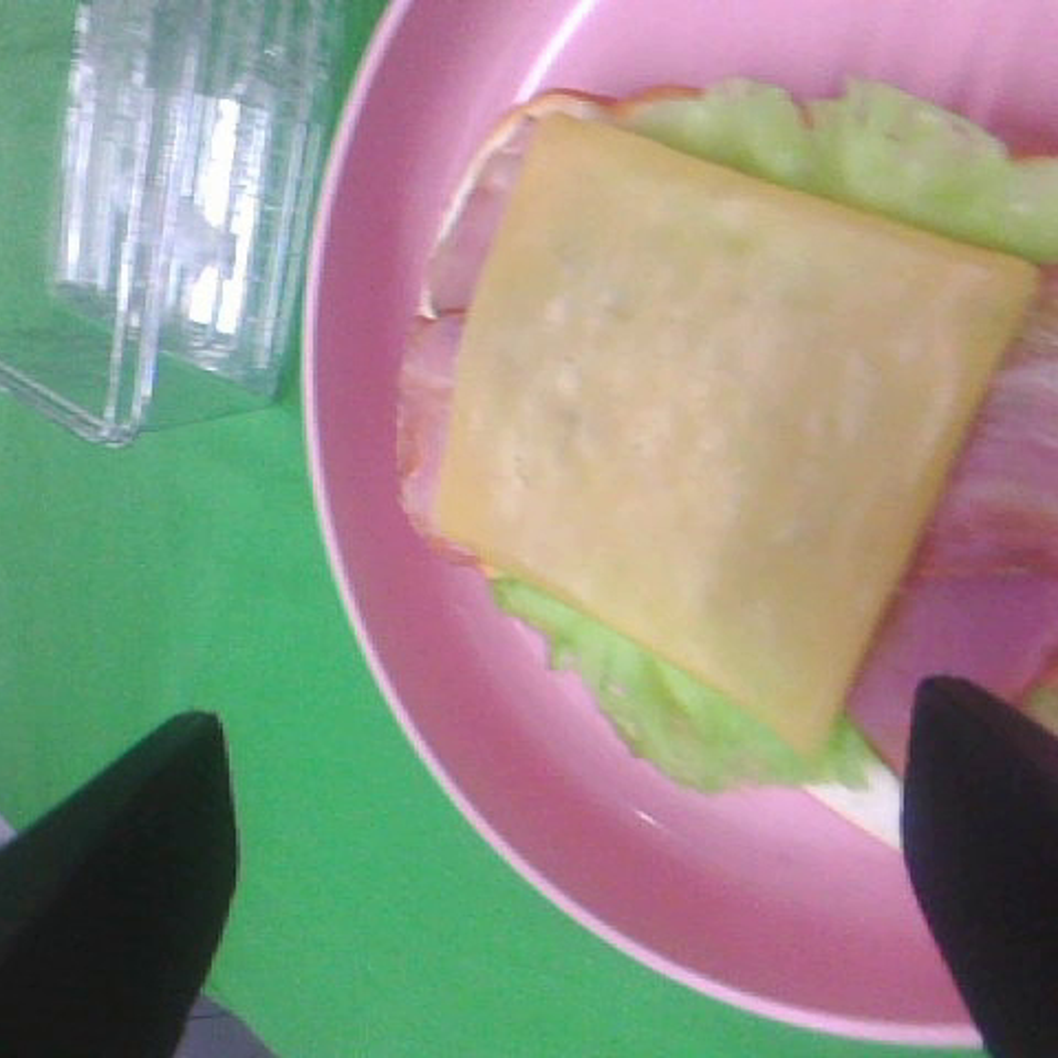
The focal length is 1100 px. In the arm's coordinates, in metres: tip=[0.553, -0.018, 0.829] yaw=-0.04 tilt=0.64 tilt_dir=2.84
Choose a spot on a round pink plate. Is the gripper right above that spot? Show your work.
Round pink plate: pixel (750, 893)
Where the gripper would land: (778, 622)
Offset right in the image ≈ -0.008 m
Offset up in the image ≈ -0.056 m
Image right, in the arm's axes = (cos(yaw), sin(yaw)) = (cos(-0.04), sin(-0.04)) = (0.999, -0.040)
Image up, in the arm's axes = (-sin(yaw), cos(yaw)) = (0.040, 0.999)
Move = offset right × image right + offset up × image up = -0.008 × (0.999, -0.040) + (-0.056) × (0.040, 0.999) = (-0.010, -0.056) m
Target = tip + move = (0.553, -0.018) + (-0.010, -0.056) = (0.543, -0.074) m
Length of the move = √((-0.010)² + (-0.056)²) = 0.057 m
Lined up (within 0.02 m)? 0.057 ≥ 0.02, so no
